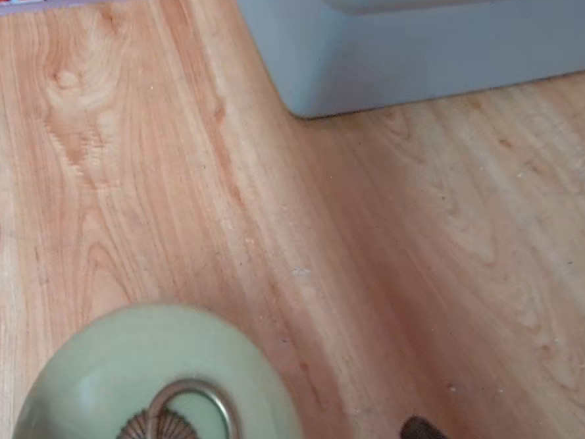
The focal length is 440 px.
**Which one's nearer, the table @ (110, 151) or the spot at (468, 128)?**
the table @ (110, 151)

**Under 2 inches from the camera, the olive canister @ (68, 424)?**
nope

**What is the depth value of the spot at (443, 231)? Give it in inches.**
around 11.3 inches

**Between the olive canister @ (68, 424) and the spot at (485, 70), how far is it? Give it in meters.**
around 0.314 meters

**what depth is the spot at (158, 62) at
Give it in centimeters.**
around 28.3 centimeters

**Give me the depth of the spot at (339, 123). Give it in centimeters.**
around 30.3 centimeters

